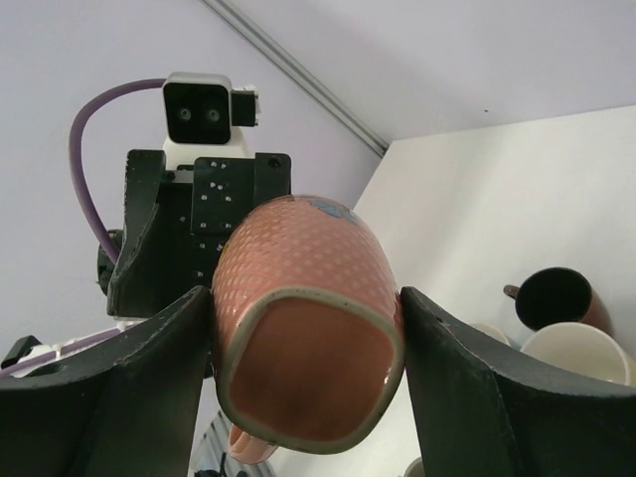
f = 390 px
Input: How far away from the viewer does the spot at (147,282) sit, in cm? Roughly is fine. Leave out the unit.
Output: 19
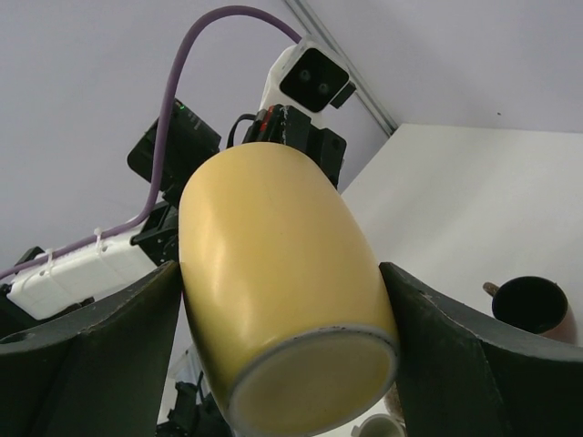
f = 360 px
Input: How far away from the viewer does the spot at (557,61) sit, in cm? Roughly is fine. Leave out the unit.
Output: 47
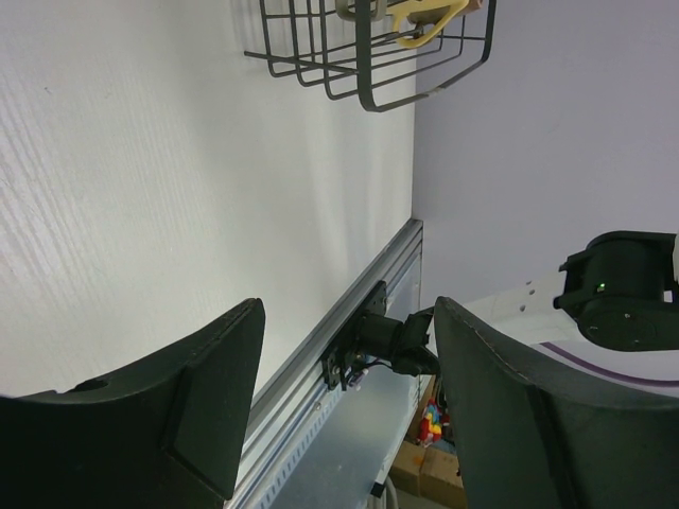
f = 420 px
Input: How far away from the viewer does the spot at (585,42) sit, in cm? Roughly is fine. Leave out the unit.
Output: 59
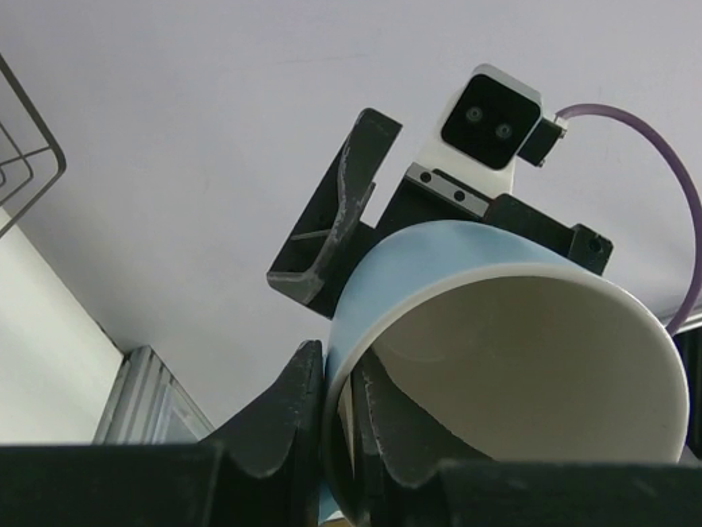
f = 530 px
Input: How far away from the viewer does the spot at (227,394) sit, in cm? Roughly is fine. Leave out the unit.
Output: 89
